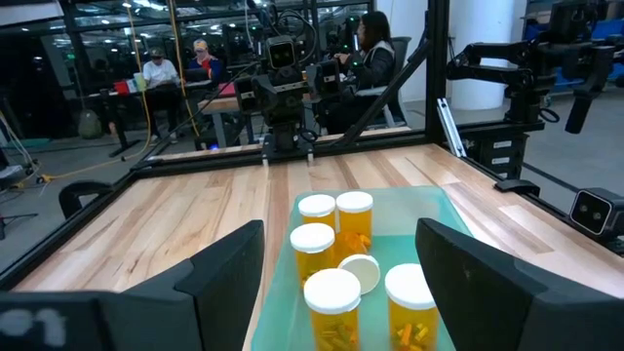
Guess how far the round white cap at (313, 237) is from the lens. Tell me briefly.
It's 326 mm away.
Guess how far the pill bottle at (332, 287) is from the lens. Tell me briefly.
It's 252 mm away.
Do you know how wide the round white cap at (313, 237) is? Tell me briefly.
45 mm, roughly.
